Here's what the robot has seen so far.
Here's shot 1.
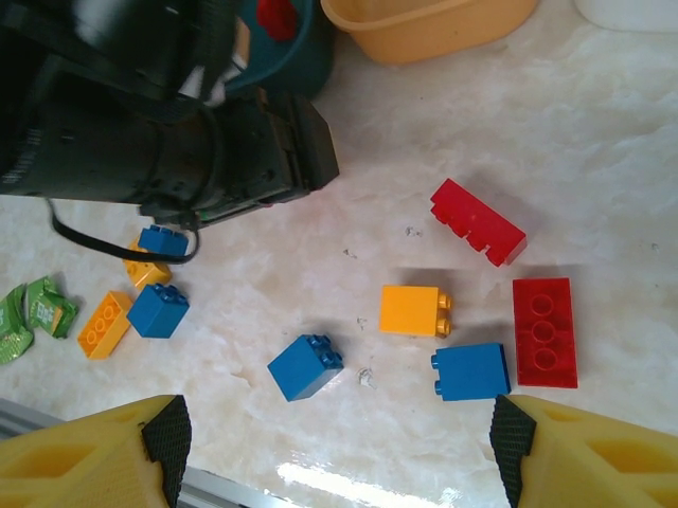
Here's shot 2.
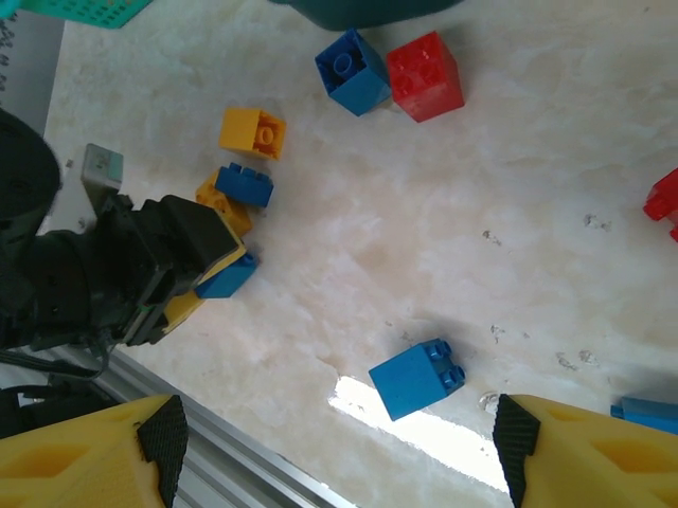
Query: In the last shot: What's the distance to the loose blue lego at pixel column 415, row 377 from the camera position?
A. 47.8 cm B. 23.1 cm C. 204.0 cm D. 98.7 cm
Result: B.
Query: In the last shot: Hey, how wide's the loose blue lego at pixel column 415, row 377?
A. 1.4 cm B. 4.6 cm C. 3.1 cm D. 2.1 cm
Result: C.
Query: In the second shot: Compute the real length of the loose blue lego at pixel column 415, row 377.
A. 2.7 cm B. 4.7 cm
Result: B.
